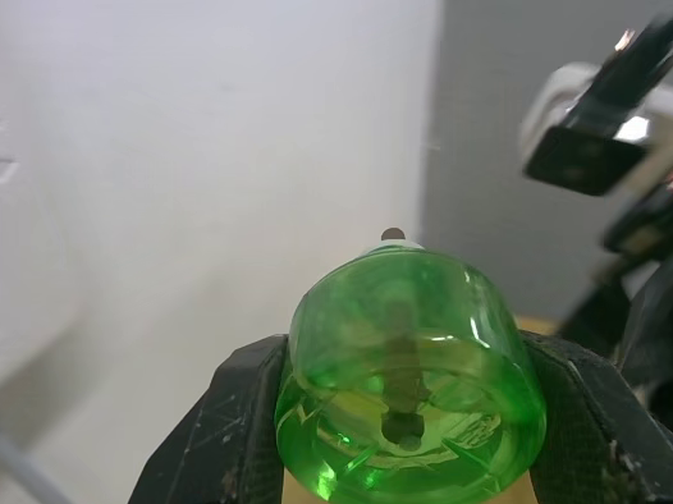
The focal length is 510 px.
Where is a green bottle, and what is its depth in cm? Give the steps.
Location: (411, 408)
Opposite edges: (283, 378), (535, 378)
Apparent size = 535 − 283 = 252 px
Actual size ≈ 3.9 cm
Distance = focal length × actual size / apparent size = 510 × 3.9 / 252 = 7.9 cm
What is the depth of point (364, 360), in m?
0.073
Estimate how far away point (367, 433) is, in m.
0.081
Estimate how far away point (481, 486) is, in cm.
8.5
